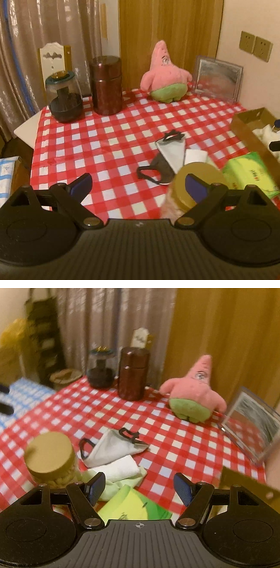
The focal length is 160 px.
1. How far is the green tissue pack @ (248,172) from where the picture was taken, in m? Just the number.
0.284
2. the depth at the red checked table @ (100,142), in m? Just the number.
0.460
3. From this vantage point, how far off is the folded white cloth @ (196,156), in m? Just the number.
0.392
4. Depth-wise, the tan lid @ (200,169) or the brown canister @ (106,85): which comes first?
tan lid
